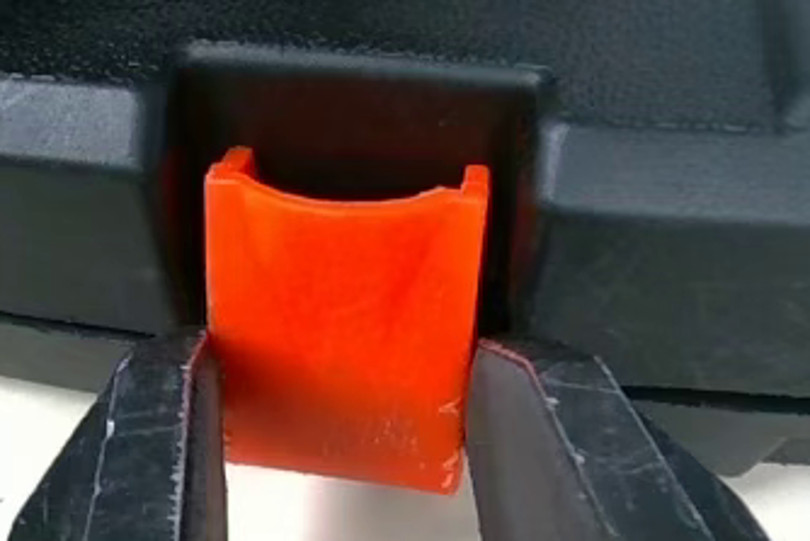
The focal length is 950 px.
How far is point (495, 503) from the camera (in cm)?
9.8
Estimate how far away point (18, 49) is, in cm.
9.6
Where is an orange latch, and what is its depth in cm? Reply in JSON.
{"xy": [340, 302], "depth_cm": 10.1}
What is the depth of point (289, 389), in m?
0.109
